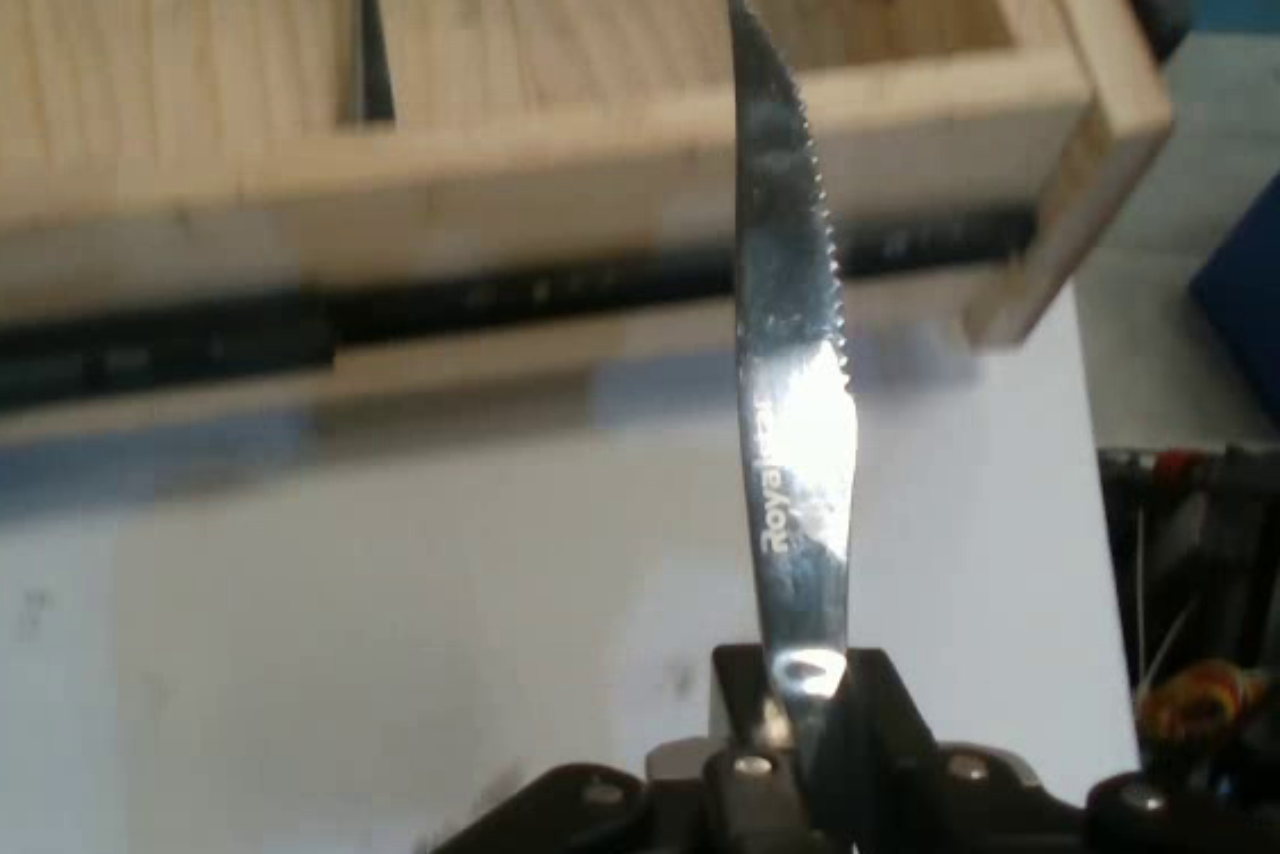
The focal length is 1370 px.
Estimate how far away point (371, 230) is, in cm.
32.2
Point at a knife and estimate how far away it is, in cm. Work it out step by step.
Pixel: (797, 412)
Opposite edges: (738, 384), (844, 375)
Apparent size = √((844 − 738)² + (384 − 375)²) = 106 px
Real size ≈ 1.4 cm
Distance from the camera = focal length × real size ÷ apparent size = 1370 × 1.4 ÷ 106 = 18.1 cm
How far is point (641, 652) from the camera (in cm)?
39.2
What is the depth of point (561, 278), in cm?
35.1
